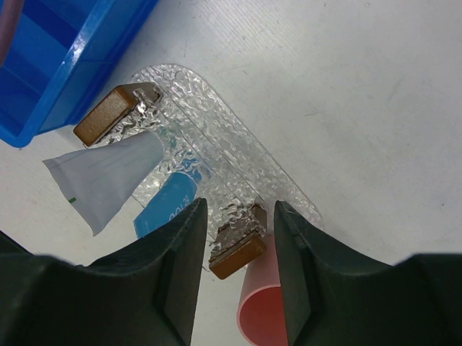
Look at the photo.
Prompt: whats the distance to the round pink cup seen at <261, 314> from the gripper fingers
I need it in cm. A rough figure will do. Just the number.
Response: 20

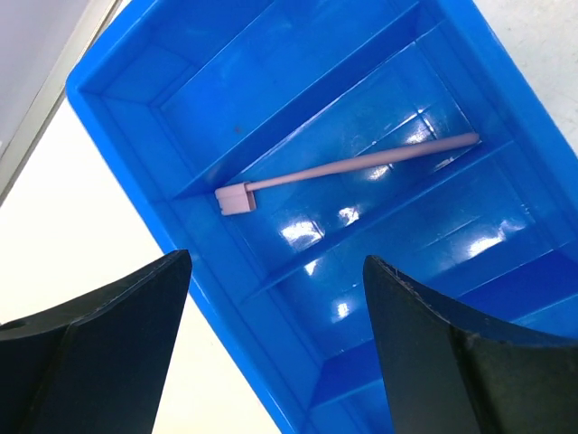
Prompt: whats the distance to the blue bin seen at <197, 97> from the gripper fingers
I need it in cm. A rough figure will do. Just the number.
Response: 18

